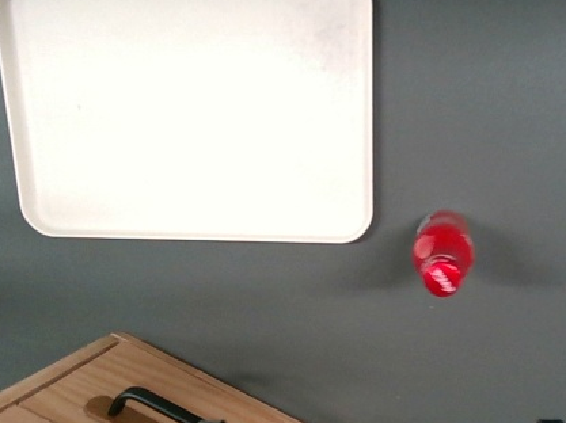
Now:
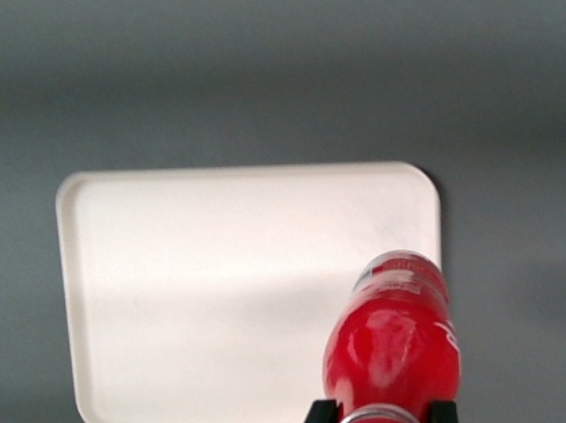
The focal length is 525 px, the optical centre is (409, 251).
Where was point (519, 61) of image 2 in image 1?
out of view
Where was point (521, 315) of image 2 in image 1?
[445, 116]
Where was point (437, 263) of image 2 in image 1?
[371, 66]
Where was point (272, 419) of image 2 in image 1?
[216, 218]
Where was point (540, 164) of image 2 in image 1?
out of view
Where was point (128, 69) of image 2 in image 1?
out of view
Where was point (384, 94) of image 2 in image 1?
out of view
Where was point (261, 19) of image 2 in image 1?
out of view
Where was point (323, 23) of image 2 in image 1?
out of view
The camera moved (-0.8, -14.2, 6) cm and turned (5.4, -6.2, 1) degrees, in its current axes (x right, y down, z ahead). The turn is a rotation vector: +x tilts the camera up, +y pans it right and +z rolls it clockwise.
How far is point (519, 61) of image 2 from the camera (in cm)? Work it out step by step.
Same point in image 1: out of view, so can't triangulate
Estimated depth ≈ 43.7 cm
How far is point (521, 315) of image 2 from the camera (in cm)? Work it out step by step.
Same point in image 1: (445, 116)
Lens distortion: small
Corrected for the turn = (445, 116) rotated by (-5.4, 6.2, -1) degrees = (500, 165)
Parallax in y = 165 − 315 = -150 px
Pixels from centre = 165 − 251 = -86 px
Depth = (focal length × move down − pixels from centre × move ahead) / parallax = (525 × (-14.2) − (-86) × 6) / (-150) = (-7455 − (-516)) / (-150) = -6939 / (-150) = 46.3 cm
